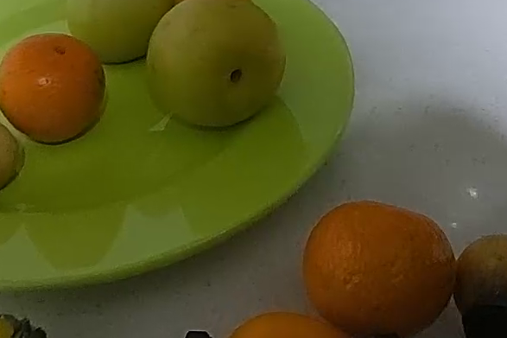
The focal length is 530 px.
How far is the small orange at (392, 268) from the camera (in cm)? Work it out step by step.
Physical size ≈ 4.0 cm
Endpoints: (302, 268), (455, 268)
Size in pixels = 455 − 302 = 153 px
Depth = focal length × physical size ÷ size in pixels = 530 × 4.0 ÷ 153 = 13.9 cm
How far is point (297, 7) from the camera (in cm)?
23.6
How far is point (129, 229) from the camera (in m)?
0.147
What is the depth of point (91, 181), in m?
0.173
